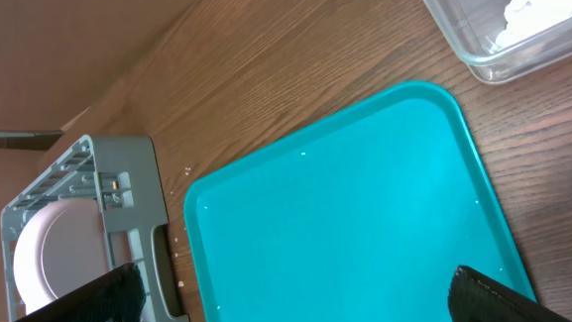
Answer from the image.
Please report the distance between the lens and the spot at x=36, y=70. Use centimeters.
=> 60.2
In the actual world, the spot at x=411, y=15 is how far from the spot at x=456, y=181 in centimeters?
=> 17.7
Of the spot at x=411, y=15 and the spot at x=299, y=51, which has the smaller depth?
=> spot at x=411, y=15
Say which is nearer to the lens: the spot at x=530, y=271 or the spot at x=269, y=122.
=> spot at x=530, y=271
